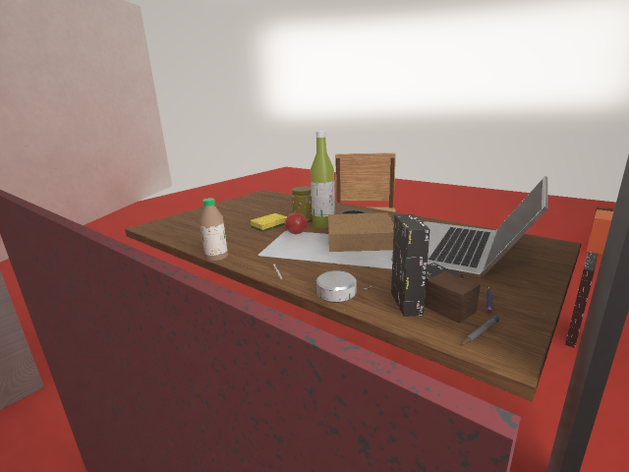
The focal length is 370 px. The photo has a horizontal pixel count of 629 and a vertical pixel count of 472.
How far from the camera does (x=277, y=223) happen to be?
1.211m

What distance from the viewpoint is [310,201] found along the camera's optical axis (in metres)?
1.226

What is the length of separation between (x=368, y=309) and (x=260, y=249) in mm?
422

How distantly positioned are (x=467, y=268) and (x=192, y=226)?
88.4cm

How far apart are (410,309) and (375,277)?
0.555ft

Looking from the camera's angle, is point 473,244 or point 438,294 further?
point 473,244

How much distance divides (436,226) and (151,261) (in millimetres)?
881

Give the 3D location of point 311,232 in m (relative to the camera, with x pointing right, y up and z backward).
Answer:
(-0.011, 0.011, -1.154)

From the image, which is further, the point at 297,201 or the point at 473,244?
the point at 297,201

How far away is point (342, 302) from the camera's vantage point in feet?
2.470

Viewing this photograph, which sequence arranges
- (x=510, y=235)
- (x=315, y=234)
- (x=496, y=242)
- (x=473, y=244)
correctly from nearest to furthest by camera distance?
(x=510, y=235)
(x=496, y=242)
(x=473, y=244)
(x=315, y=234)

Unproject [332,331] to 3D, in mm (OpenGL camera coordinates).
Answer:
(102, -536, -2041)

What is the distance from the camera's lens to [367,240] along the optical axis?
0.986 m

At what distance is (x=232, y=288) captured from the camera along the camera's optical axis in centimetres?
256.1

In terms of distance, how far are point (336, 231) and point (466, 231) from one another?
391mm

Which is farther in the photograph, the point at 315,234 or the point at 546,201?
the point at 315,234

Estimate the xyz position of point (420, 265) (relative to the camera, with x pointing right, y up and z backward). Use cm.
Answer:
(19.0, -5.2, -65.8)

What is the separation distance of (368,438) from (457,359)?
0.356 metres

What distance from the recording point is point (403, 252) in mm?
671

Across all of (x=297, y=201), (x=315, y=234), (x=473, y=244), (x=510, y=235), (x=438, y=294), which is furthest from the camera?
(x=297, y=201)

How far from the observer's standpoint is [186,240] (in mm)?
1131

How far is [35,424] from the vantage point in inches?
59.87

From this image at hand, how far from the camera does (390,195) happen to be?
261.4 cm
